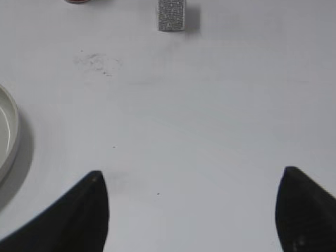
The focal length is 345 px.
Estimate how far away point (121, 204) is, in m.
0.34
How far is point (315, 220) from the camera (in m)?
0.09
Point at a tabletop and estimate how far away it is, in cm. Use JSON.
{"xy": [253, 109], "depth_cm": 41.5}
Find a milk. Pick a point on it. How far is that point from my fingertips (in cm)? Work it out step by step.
Where the fingertips would meet: at (194, 197), depth ≈ 12.1 cm
Milk: at (172, 0), depth ≈ 48.1 cm
Ahead = object depth - fingertip depth = 48.1 - 12.1 = 36.0 cm
Right of the fingertips ≈ -3.5 cm
Down from the fingertips ≈ -19.7 cm
Total distance = √(ahead² + right² + down²) = √(36.0² + (-3.5)² + (-19.7)²) = 41.2 cm
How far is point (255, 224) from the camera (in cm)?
32.5
